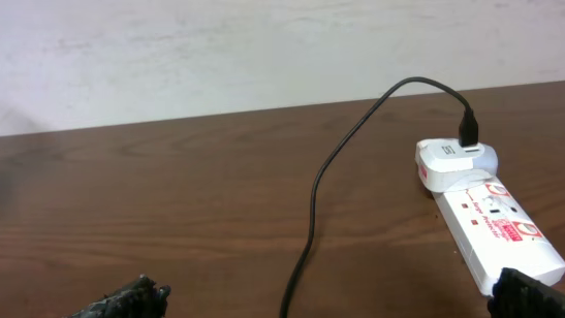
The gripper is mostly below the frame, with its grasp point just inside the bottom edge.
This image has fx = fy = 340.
the white adapter @ (457,168) left/right from fingers (centimeters) ... 12.9 to the right
the white adapter @ (457,168) depth along approach from fingertips (centimeters) ... 21.9
